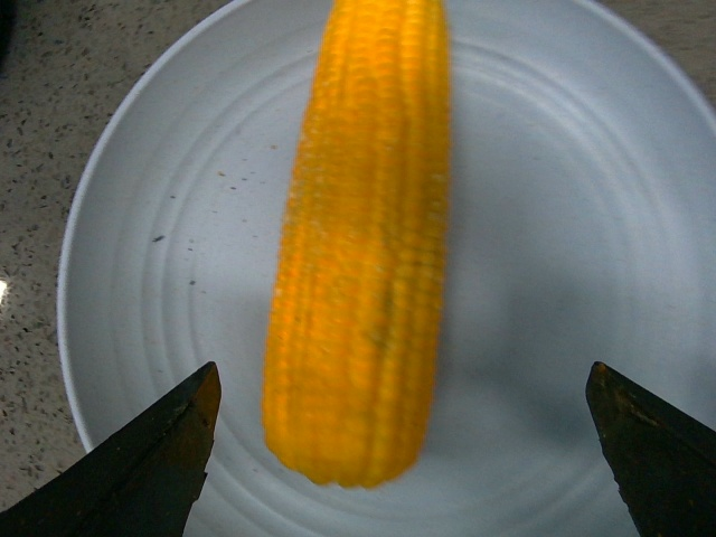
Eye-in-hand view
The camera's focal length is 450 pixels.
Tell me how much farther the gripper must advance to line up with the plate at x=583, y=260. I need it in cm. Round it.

7 cm

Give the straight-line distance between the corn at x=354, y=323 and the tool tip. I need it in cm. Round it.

2 cm

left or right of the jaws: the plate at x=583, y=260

right

